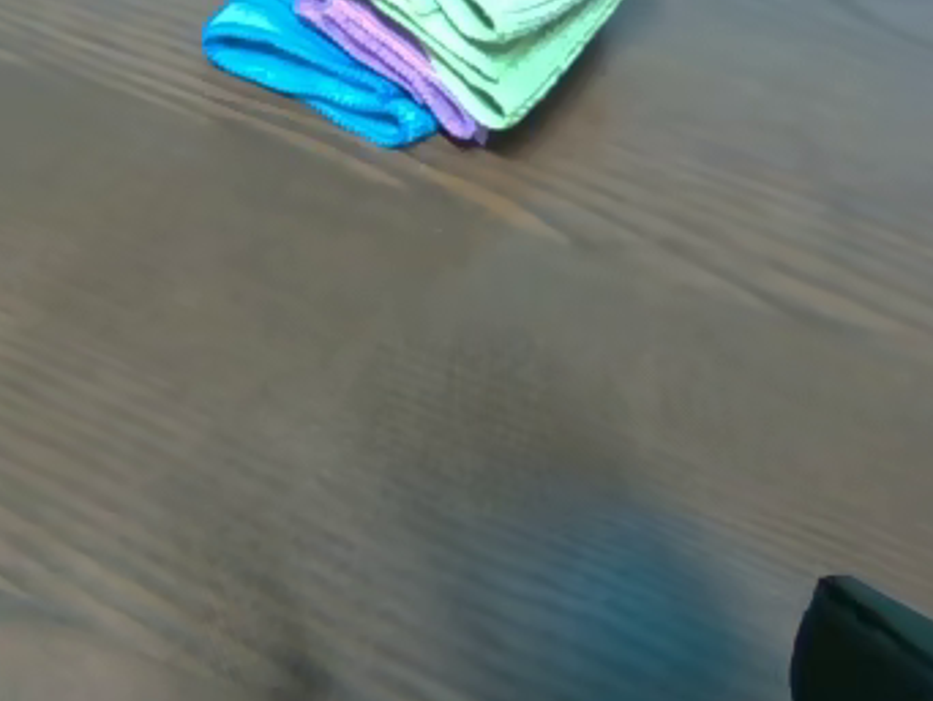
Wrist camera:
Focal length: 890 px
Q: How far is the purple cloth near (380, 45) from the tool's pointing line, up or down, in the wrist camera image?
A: 18 mm up
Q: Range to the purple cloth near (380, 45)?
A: 315 mm
